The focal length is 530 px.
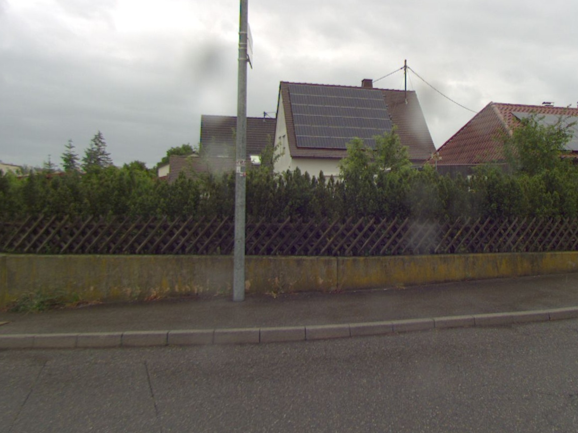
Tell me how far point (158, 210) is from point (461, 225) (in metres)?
4.82

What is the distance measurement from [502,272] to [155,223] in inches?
220

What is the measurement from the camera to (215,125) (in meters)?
52.9

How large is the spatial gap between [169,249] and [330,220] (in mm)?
2491

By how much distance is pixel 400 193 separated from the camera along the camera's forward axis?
8.31 m

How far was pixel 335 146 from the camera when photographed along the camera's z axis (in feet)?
101

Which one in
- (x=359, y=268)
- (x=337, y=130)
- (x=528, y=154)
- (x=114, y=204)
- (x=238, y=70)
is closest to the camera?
(x=238, y=70)

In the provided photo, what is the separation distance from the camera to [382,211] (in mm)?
8288

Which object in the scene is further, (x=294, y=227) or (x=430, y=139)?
(x=430, y=139)

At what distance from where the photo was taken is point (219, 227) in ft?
26.6

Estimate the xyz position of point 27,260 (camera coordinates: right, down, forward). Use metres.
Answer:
(-3.88, 0.62, 8.33)

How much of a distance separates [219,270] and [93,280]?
6.26ft

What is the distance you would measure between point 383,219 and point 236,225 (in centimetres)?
225

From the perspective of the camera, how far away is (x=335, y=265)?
788 cm

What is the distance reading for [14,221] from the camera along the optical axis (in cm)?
880

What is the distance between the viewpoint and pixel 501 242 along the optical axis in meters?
8.79

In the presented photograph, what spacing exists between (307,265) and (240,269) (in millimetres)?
1033

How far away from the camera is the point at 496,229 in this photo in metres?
8.57

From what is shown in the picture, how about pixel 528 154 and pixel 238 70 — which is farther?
pixel 528 154

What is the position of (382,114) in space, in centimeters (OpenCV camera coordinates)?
(598, -627, 3297)

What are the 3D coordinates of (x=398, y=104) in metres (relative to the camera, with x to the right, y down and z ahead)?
(7.21, -7.11, 34.03)

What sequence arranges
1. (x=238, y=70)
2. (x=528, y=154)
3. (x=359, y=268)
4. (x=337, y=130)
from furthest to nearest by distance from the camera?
(x=337, y=130)
(x=528, y=154)
(x=359, y=268)
(x=238, y=70)

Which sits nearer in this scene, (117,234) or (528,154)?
(117,234)
